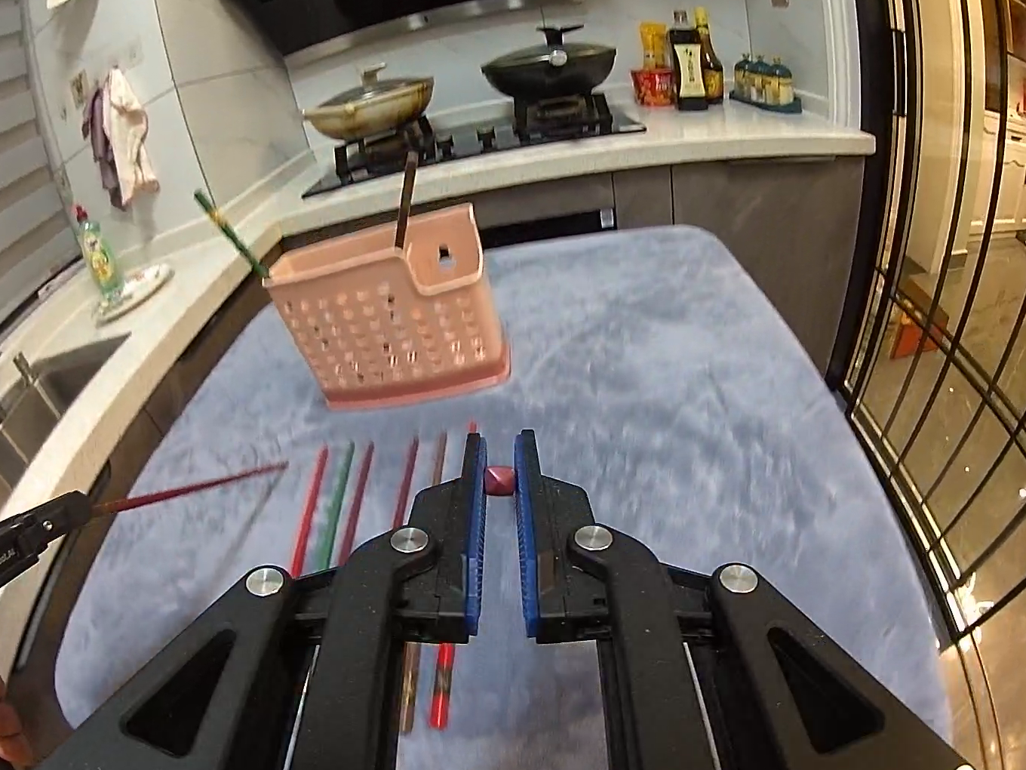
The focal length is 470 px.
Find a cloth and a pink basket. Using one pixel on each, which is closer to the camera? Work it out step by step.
Cloth: at (124, 137), depth ≈ 69.3 cm
Pink basket: at (388, 324), depth ≈ 37.7 cm
Compare the depths: 37.7 < 69.3
Answer: pink basket
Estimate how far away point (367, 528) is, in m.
0.313
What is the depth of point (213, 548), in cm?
31.1
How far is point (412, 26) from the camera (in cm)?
109.7
